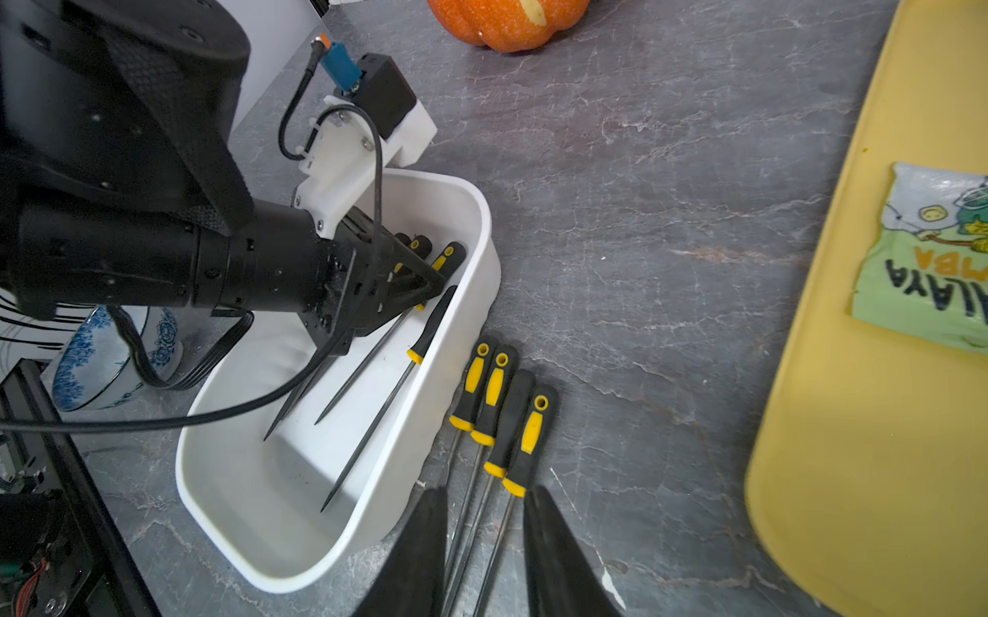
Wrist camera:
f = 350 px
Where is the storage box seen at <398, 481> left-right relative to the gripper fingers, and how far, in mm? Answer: left: 50
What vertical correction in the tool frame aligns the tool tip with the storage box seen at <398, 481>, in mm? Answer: down: 82
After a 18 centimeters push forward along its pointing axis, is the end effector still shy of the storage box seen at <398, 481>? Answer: nope
